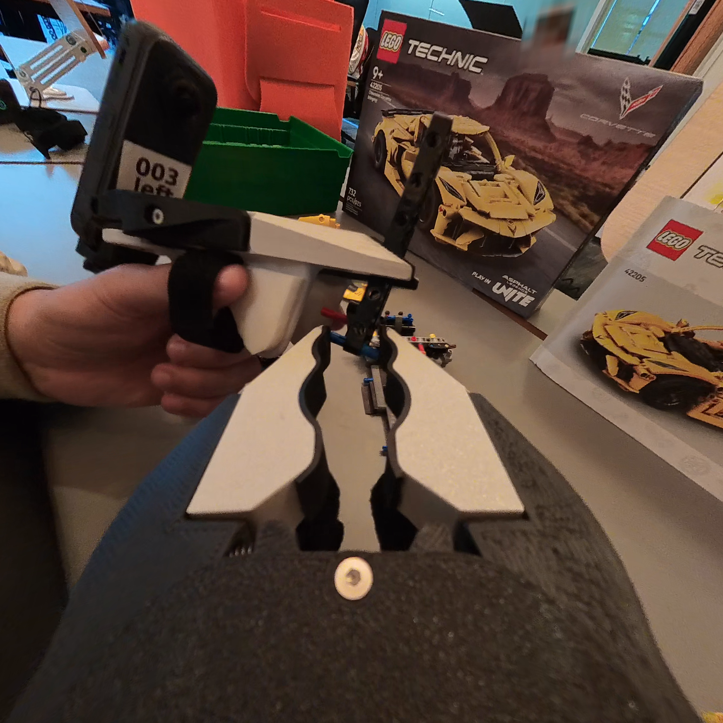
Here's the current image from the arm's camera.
Depth of the spot at pixel [552, 112] from the viewer (m)?
approximately 0.347 m
Estimate the distance between the camera and the grey table at [541, 414]. (Unit: m)
approximately 0.324 m
Judging from the image, how far is the grey table at [541, 414] from the orange panel at [269, 52] (m)?
approximately 0.717 m
Give me the range from the camera to the spot at pixel [288, 184]. (Unit: m)
approximately 0.491 m
farther from camera: the spot at pixel [668, 492] or the orange panel at [269, 52]?
the orange panel at [269, 52]
Report the point-to-point distance between the green bin at [265, 169] and the spot at pixel [647, 404]. (Unit: m)
approximately 0.549 m
Which is nearest the camera out of the spot at pixel [562, 522] and the green bin at [265, 169]?
the spot at pixel [562, 522]
